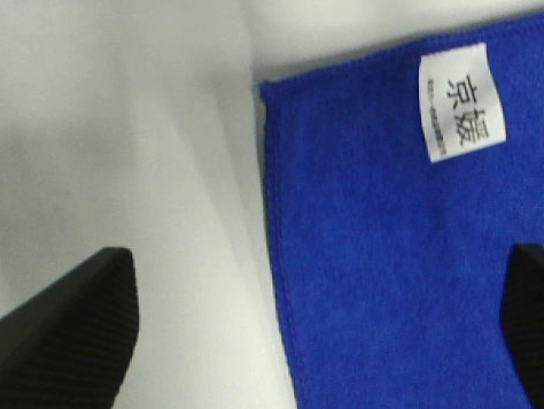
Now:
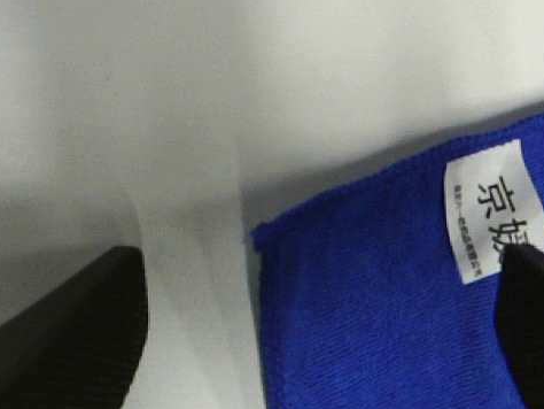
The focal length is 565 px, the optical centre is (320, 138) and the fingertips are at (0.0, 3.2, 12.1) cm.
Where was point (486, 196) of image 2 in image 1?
[454, 91]
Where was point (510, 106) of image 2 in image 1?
[479, 14]
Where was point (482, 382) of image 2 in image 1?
[446, 250]
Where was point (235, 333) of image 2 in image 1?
[243, 179]
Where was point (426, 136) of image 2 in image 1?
[404, 32]
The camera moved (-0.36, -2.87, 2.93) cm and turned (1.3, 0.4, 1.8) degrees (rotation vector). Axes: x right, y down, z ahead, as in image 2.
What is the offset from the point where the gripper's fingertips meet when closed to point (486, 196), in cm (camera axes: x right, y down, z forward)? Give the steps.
Match in image 1: (454, 91)
Lens distortion: small
Without the rotation = (454, 91) rotated by (-1.3, -0.4, -1.8) degrees = (448, 100)
Disparity in y = 100 - 196 = -96 px
Pixels from centre = 100 - 138 = -38 px
Depth = (focal length * move down - pixels from centre * move ahead) / disparity = (565 * (-2.87) - (-38) * 2.93) / (-96) = (-1621.55 - (-111.34)) / (-96) = -1510.21 / (-96) = 15.7 cm
Right of the camera = (x - centre x) * depth / focal length = (486 - 320) * 15.7 / 565 = 4.6 cm
Down from the camera = (y - centre y) * depth / focal length = (196 - 138) * 15.7 / 565 = 1.6 cm
Offset = (right, down, depth) - fingertips = (4.6, 1.6, 15.7) - (0.0, 3.2, 12.1) = (4.6, -1.6, 3.6) cm
Is that point where the fingertips would close? no
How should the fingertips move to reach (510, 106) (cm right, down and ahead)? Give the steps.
Match in image 1: (479, 14)
Lens distortion: small
Without the rotation = (479, 14) rotated by (-1.3, -0.4, -1.8) degrees = (470, 23)
Disparity in y = 23 - 106 = -83 px
Pixels from centre = 23 - 138 = -115 px
Depth = (focal length * move down - pixels from centre * move ahead) / disparity = (565 * (-2.87) - (-115) * 2.93) / (-83) = (-1621.55 - (-336.95)) / (-83) = -1284.6 / (-83) = 15.5 cm
Right of the camera = (x - centre x) * depth / focal length = (510 - 320) * 15.5 / 565 = 5.2 cm
Down from the camera = (y - centre y) * depth / focal length = (106 - 138) * 15.5 / 565 = -0.9 cm
Offset = (right, down, depth) - fingertips = (5.2, -0.9, 15.5) - (0.0, 3.2, 12.1) = (5.2, -4.1, 3.4) cm
Is that point where the fingertips would close? no
